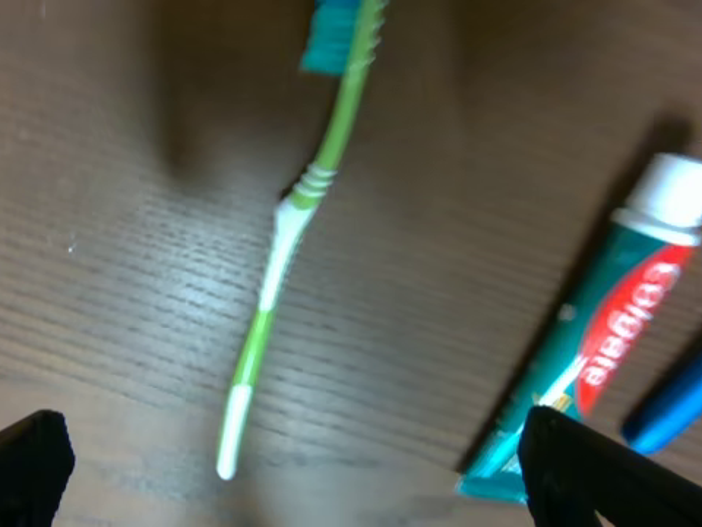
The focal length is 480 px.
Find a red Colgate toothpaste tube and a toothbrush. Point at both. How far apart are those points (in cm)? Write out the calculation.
Red Colgate toothpaste tube: pixel (654, 239), depth ≈ 14.1 cm
Toothbrush: pixel (332, 50), depth ≈ 13.6 cm
Gap in the image plane ≈ 11.1 cm
Depth gap = 14.1 − 13.6 = 0.5 cm
Total distance = √(gap in the image plane² + depth gap²) = √(11.1² + 0.5²) = 11.1 cm
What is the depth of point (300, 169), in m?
0.152
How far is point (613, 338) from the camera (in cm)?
15.3
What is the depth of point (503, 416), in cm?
18.1
